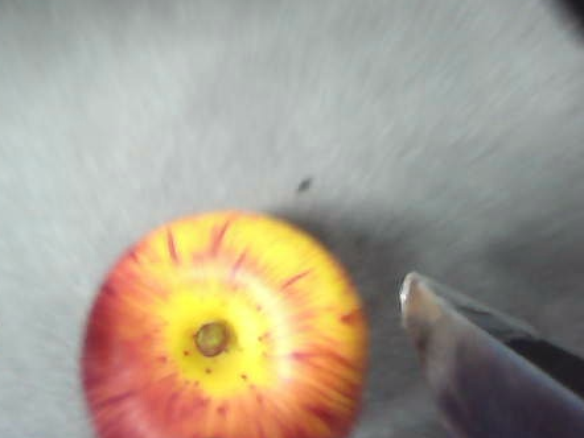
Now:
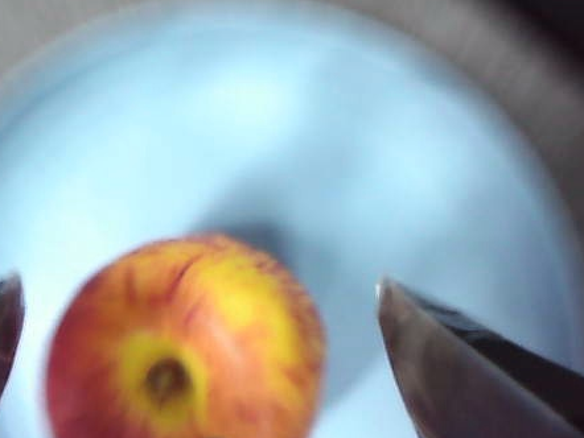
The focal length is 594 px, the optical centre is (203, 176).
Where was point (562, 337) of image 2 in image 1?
out of view
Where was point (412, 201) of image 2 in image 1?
out of view
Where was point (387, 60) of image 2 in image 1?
out of view
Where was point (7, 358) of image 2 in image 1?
on the gripper
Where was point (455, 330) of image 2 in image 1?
on the gripper
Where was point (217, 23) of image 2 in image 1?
out of view
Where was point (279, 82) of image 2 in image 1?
out of view
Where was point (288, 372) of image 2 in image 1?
moved
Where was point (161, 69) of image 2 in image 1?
out of view
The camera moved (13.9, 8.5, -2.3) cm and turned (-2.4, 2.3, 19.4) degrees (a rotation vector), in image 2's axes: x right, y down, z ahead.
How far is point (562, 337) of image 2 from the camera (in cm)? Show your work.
Same point in image 1: out of view, so can't triangulate
Depth ≈ 18.4 cm
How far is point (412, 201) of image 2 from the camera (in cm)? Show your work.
Same point in image 1: out of view, so can't triangulate
Depth ≈ 18.7 cm
